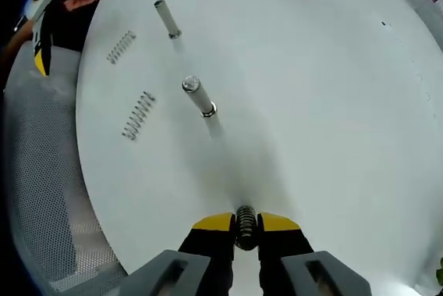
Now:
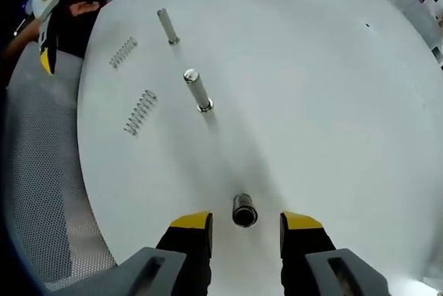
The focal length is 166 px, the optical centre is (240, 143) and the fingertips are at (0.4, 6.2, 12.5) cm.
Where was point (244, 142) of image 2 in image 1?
[250, 145]
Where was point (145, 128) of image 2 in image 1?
[144, 132]
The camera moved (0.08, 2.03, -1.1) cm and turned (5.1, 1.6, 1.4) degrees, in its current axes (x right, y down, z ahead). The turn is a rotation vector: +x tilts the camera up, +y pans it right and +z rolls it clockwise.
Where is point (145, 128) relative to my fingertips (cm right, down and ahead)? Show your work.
In image 1: (144, 132)
Lens distortion: noticeable, but triangulation still works here
With the camera's turn undone = (144, 132) rotated by (-5.1, -1.6, -1.4) degrees = (138, 149)
Shift in y = 149 - 128 = 21 px
Pixels from centre = 149 - 143 = 6 px
Depth = (focal length × move down - pixels from centre × move ahead) / shift = (166 × 2.03 - 6 × (-1.1)) / 21 = (336.98 - (-6.6)) / 21 = 343.58 / 21 = 16.4 cm
Right of the camera ≈ -10.7 cm
Down from the camera ≈ -1.6 cm
Offset = (right, down, depth) - fingertips = (-10.7, -1.6, 16.4) - (0.4, 6.2, 12.5) = (-11.1, -7.8, 3.9) cm
Is that point where the fingertips would close? no
